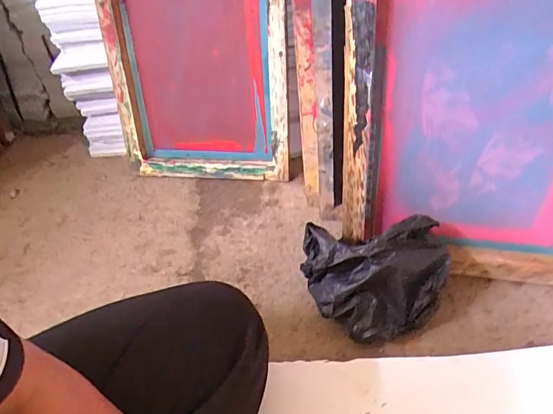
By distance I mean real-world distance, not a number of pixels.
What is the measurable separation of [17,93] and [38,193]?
314mm

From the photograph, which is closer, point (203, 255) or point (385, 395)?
point (385, 395)

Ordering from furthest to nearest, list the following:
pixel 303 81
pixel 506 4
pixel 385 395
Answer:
1. pixel 303 81
2. pixel 385 395
3. pixel 506 4

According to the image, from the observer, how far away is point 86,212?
2.803ft

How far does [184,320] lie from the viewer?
0.476m

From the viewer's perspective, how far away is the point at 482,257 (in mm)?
648

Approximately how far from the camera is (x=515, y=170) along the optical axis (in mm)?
589

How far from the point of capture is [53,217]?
848 mm

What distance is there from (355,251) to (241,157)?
0.383 metres

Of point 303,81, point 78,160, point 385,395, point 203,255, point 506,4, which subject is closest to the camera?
point 506,4

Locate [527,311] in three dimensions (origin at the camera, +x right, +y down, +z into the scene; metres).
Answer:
(0.365, 0.152, 0.621)

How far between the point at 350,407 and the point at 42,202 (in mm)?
710

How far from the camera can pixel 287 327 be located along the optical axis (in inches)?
25.78

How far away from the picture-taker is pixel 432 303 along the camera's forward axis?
0.597m

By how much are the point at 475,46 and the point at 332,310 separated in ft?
1.305

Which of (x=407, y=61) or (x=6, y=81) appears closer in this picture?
(x=407, y=61)

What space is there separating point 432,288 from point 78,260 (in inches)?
23.72

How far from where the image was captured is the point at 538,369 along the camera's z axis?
55.2 centimetres

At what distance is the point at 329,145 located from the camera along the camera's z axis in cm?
69.2

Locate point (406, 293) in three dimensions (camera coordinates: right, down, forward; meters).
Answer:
(0.182, 0.121, 0.599)

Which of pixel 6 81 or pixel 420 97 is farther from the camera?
pixel 6 81

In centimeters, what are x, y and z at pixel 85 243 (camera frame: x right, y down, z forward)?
(-35.8, 6.8, 80.0)

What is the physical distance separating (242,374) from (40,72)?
905 mm
